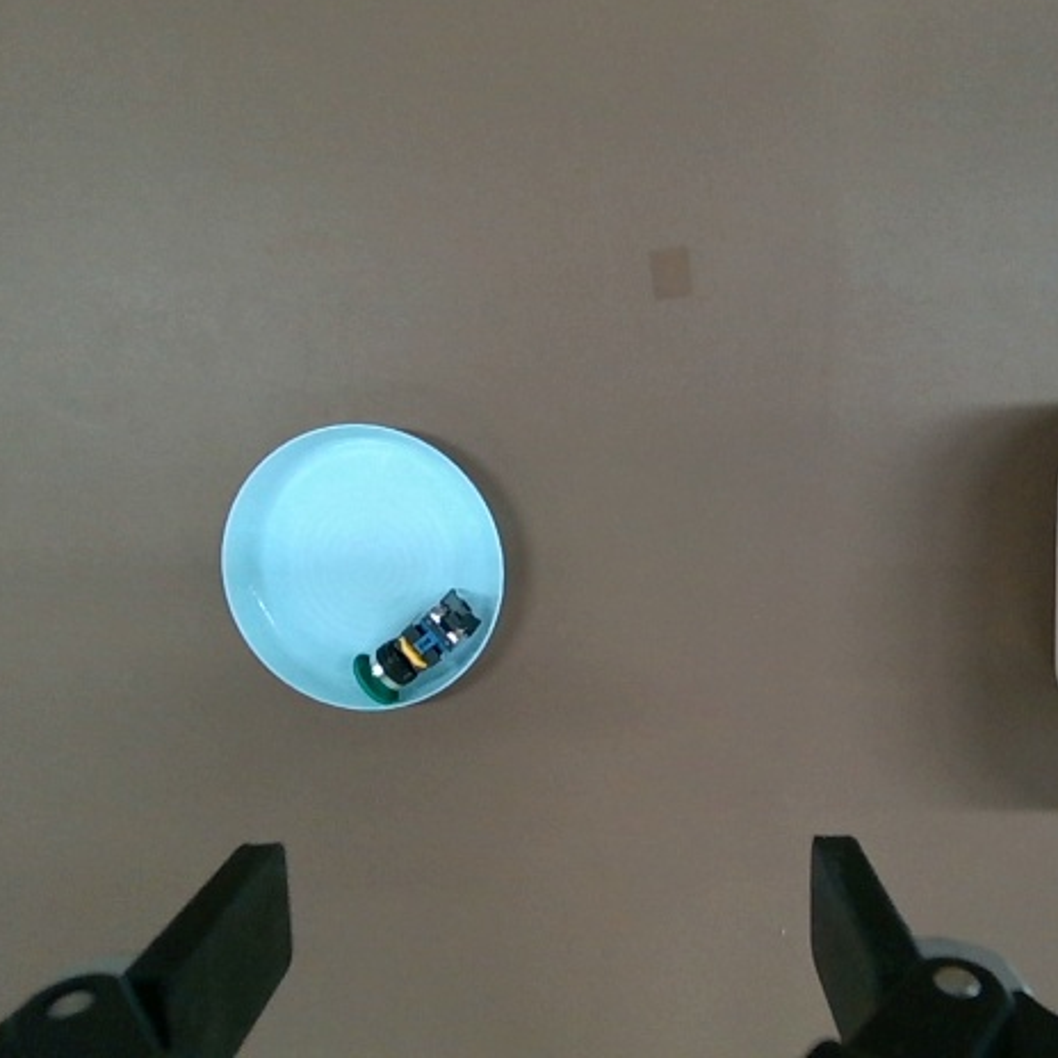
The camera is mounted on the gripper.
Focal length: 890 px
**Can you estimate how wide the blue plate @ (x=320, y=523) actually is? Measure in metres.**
About 0.187 m, judging by the image.

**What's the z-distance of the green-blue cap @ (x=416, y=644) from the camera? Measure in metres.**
Depth: 0.541 m.

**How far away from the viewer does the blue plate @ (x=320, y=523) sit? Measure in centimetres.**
It's 58.0 cm away.

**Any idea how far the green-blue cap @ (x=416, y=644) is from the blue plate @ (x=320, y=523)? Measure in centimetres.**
It's about 11.0 cm.

